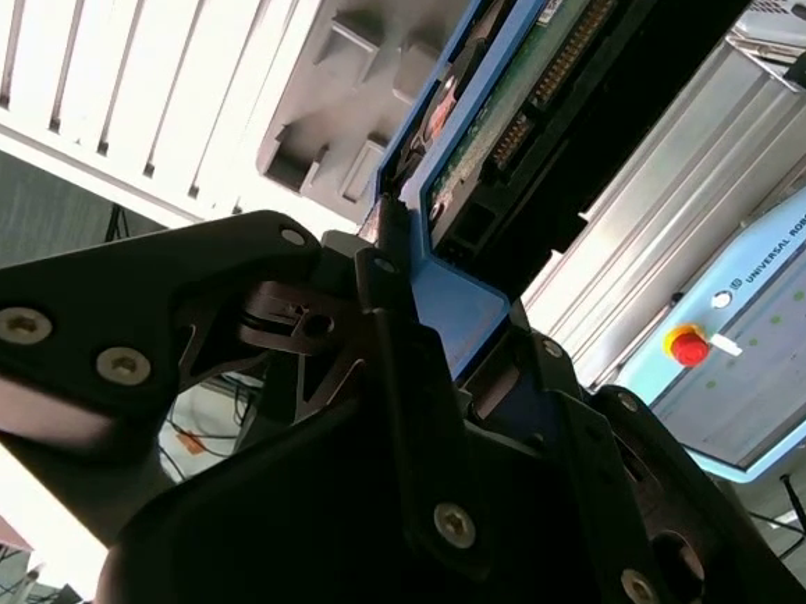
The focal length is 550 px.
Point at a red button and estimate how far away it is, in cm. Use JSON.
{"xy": [689, 351], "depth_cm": 48.0}
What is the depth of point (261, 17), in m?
0.404
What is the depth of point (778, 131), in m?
0.438
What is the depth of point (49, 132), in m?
0.450
